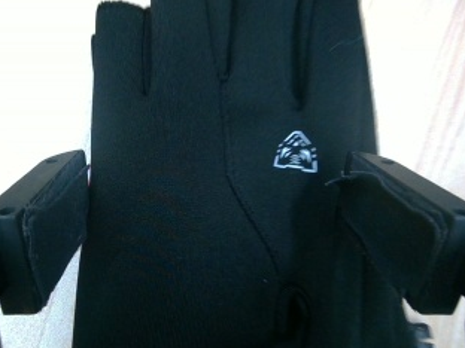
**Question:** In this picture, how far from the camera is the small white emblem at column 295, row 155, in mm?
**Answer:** 118

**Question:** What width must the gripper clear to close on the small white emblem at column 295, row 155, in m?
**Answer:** 0.014

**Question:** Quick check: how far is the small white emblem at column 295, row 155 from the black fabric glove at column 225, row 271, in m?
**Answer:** 0.049

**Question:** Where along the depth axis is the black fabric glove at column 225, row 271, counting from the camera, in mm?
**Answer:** 103

